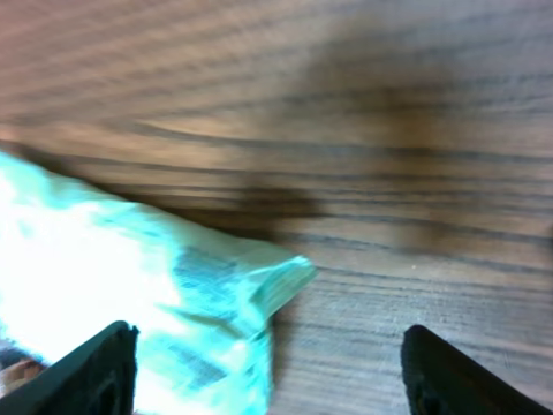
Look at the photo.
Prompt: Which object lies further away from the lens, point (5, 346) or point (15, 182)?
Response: Point (5, 346).

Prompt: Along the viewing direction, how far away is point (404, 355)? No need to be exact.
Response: 9 centimeters.

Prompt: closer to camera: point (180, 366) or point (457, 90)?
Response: Point (457, 90).

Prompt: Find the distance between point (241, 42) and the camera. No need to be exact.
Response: 11 centimeters.

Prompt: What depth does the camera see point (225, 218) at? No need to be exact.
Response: 13 centimeters.

